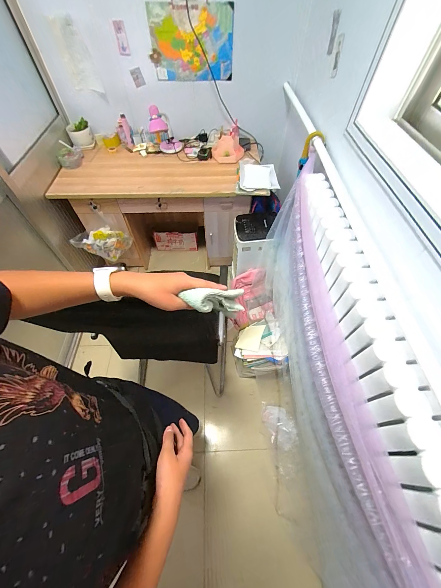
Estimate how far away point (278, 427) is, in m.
1.25
